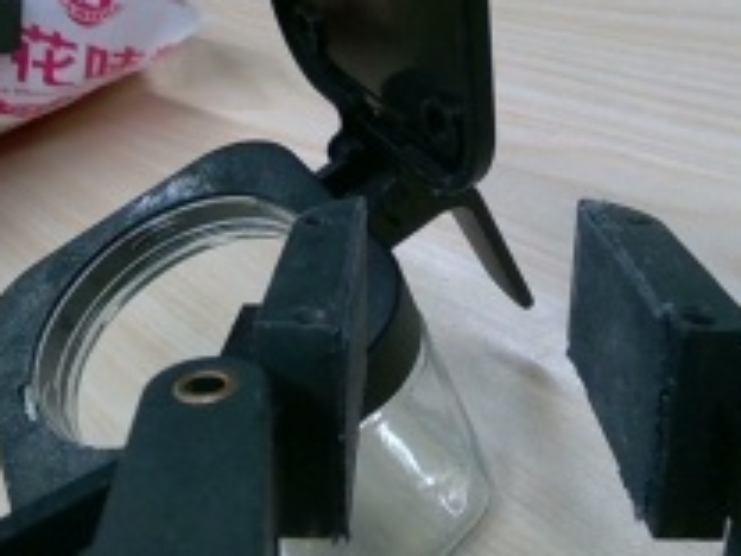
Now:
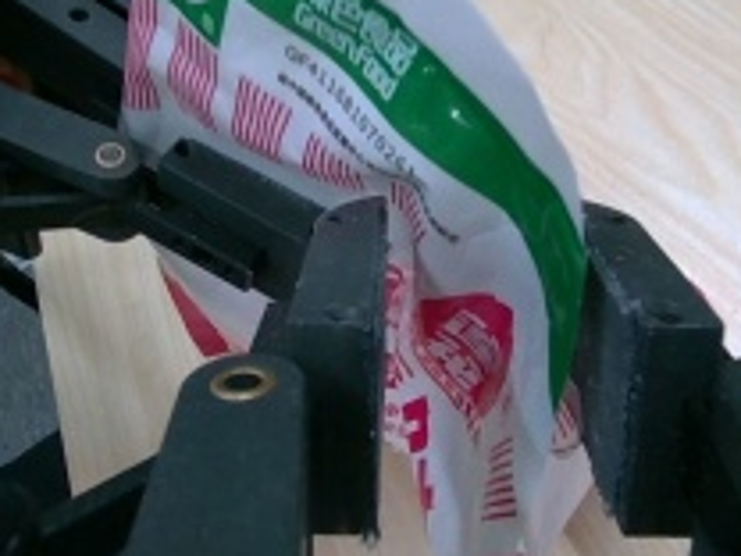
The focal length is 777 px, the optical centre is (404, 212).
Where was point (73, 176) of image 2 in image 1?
moved
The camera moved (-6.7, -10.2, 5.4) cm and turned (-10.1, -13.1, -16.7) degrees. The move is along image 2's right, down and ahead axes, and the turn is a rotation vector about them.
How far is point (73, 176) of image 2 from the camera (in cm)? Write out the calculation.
In image 1: it moved, so can't triangulate
Depth by eye: about 12.8 cm
